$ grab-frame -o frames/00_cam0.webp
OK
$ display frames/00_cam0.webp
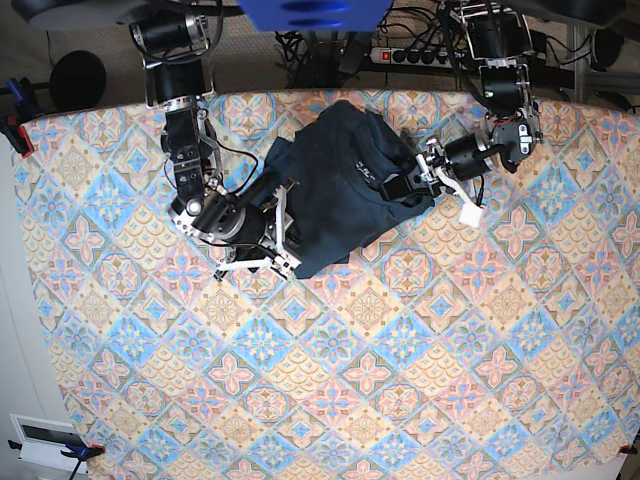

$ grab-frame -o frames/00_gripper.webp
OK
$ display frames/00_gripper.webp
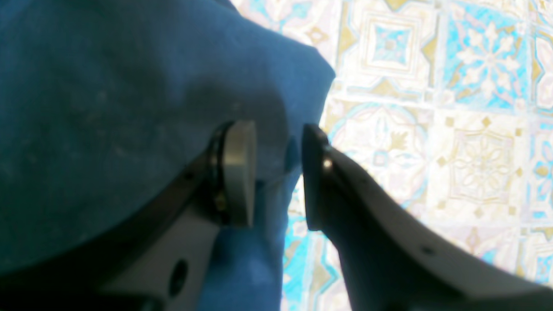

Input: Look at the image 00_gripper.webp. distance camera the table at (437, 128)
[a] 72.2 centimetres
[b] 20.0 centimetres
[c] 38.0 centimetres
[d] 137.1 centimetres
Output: b
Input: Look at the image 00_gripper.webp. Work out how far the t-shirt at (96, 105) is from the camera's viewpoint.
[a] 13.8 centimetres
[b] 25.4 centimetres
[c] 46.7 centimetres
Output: a
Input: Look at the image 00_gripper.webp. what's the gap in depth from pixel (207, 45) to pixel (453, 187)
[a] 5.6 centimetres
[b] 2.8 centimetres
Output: a
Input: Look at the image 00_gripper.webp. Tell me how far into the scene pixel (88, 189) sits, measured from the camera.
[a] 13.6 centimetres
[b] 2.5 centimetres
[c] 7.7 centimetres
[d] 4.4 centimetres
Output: a
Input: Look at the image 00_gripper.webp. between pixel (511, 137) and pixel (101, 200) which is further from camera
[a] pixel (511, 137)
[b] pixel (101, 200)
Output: a
